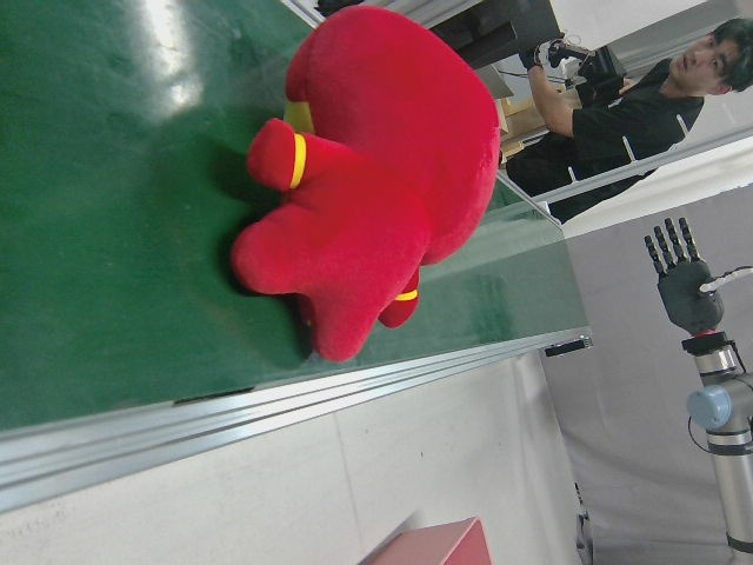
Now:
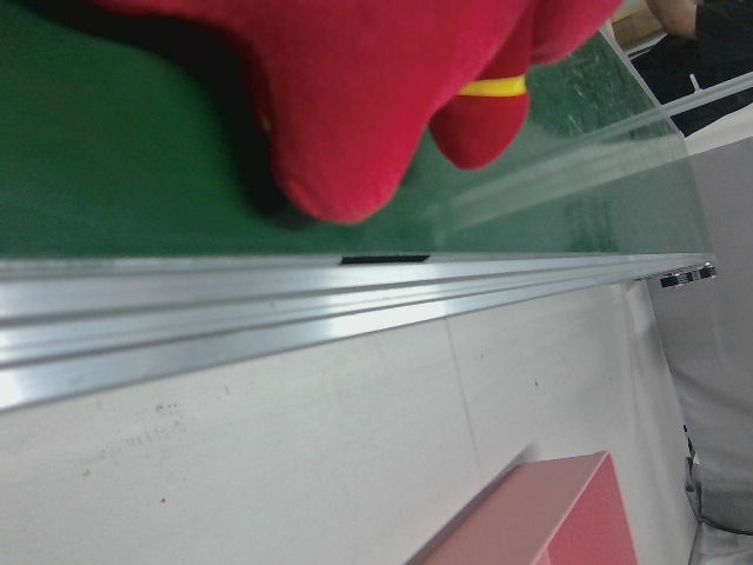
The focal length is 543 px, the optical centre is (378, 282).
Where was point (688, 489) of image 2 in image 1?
[579, 545]
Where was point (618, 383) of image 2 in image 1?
[507, 447]
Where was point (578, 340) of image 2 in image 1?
[466, 410]
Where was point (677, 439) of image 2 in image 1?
[567, 498]
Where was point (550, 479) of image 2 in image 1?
[423, 546]
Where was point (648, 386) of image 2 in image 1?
[539, 449]
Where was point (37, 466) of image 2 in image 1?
out of view
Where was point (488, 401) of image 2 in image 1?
[372, 474]
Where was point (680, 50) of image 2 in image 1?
[562, 143]
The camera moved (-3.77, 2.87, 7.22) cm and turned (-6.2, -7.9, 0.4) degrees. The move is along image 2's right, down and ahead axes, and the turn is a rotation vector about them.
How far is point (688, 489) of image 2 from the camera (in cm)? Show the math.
In image 1: (579, 545)
Lens distortion: small
Corrected for the turn = (579, 545) rotated by (6.2, 7.9, -0.4) degrees = (659, 488)
Parallax in x = 659 − 688 = -29 px
Pixels from centre = 659 − 378 = 281 px
Depth = (focal length × move right − pixels from centre × move ahead) / parallax = (543 × (-3.77) − 281 × 7.22) / (-29) = (-2047.11 − 2028.82) / (-29) = -4075.93 / (-29) = 140.5 cm
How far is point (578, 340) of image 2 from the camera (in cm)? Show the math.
In image 1: (466, 410)
Lens distortion: small
Corrected for the turn = (466, 410) rotated by (6.2, 7.9, -0.4) degrees = (543, 351)
Parallax in x = 543 − 578 = -35 px
Pixels from centre = 543 − 378 = 165 px
Depth = (focal length × move right − pixels from centre × move ahead) / parallax = (543 × (-3.77) − 165 × 7.22) / (-35) = (-2047.11 − 1191.3) / (-35) = -3238.41 / (-35) = 92.5 cm
